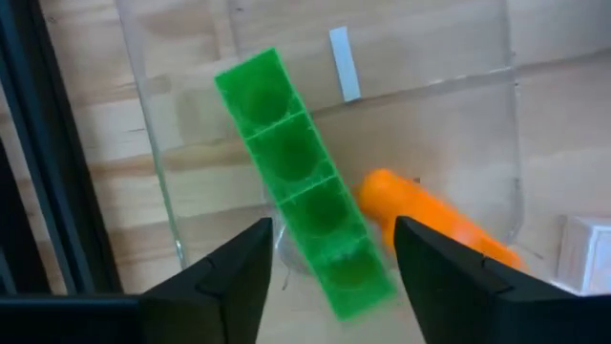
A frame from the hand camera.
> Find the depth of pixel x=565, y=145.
Somewhere near 0.167 m.
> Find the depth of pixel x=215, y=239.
Somewhere near 0.197 m.
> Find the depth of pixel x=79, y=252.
Somewhere near 0.189 m.
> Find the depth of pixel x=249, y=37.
Somewhere near 0.176 m.
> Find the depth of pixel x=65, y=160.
Somewhere near 0.186 m.
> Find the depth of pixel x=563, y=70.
Somewhere near 0.161 m.
